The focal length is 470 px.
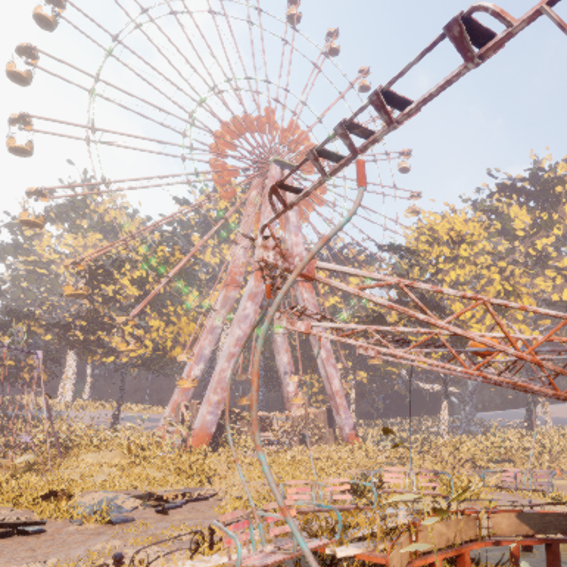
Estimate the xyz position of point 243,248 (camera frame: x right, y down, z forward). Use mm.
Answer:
(-3648, -3283, 47548)

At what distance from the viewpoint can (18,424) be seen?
4971cm

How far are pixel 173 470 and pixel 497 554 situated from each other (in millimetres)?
17213

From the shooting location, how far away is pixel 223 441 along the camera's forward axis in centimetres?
3776

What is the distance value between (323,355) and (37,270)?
178 feet

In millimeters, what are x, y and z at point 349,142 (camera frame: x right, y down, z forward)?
(371, -749, 2595)

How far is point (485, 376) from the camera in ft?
16.9

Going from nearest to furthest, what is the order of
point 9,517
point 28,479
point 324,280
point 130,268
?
point 324,280 → point 9,517 → point 28,479 → point 130,268

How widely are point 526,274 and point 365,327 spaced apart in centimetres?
4282

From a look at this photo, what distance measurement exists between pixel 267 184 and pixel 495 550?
4011 centimetres

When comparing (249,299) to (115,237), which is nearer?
(249,299)

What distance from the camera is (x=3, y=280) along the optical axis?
7649 centimetres

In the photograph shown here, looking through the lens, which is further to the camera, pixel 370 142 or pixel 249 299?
pixel 249 299

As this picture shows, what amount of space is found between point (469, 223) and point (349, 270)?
35414 mm

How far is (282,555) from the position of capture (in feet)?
12.9

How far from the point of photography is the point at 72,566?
7.76 meters

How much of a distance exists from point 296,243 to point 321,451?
19.0m

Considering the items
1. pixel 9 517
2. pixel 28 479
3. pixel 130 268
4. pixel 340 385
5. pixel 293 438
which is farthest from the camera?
pixel 130 268

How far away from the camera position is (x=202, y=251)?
77394 mm

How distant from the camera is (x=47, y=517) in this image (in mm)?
13139

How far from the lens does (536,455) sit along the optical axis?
35.1m

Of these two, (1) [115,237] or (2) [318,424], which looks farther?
(1) [115,237]

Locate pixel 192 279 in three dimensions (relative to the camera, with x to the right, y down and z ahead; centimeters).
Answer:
(-1264, -33, 6934)
